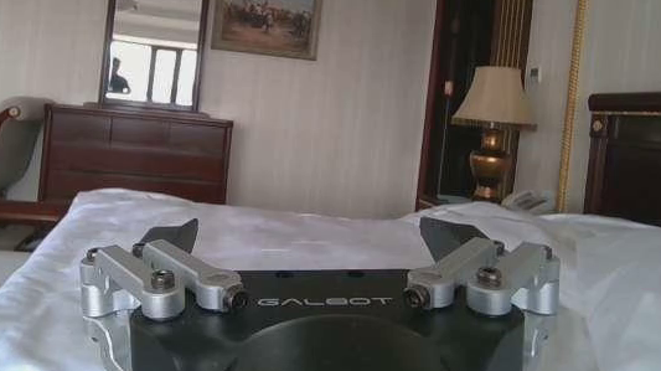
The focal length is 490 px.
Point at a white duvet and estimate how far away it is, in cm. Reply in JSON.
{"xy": [24, 351], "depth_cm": 62.6}
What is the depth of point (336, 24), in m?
3.798
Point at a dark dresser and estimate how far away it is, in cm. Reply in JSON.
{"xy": [98, 147], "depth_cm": 303.5}
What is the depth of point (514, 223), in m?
1.496
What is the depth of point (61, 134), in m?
2.992
